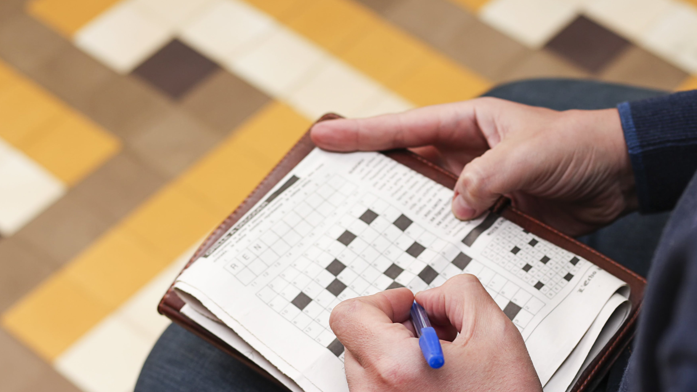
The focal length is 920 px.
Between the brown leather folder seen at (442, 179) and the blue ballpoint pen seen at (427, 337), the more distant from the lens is the brown leather folder.
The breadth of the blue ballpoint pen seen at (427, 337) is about 0.3 inches.
